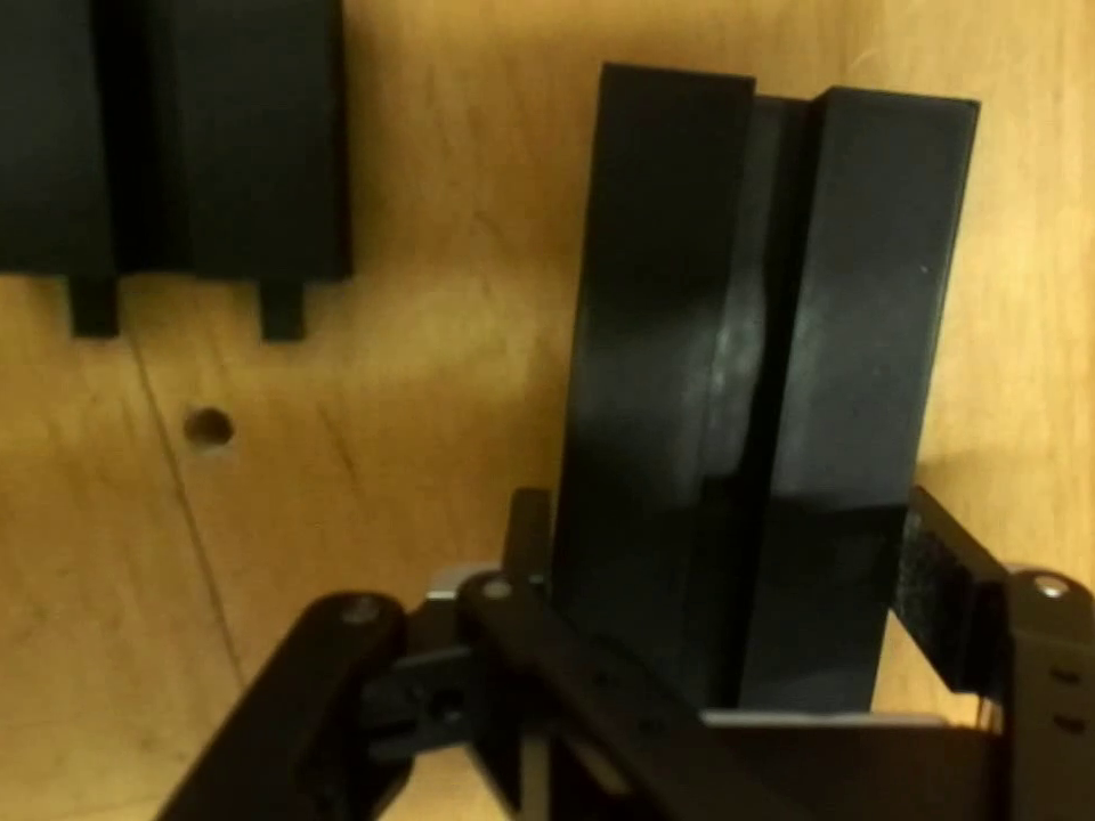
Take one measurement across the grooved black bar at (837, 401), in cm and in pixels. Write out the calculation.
Real size ≈ 2.6 cm
Endpoints: (784, 395), (923, 412)
Size in pixels = √((923 − 784)² + (412 − 395)²) = 140 px
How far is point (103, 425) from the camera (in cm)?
16.7
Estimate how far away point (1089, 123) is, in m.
0.164
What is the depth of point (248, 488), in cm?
17.2
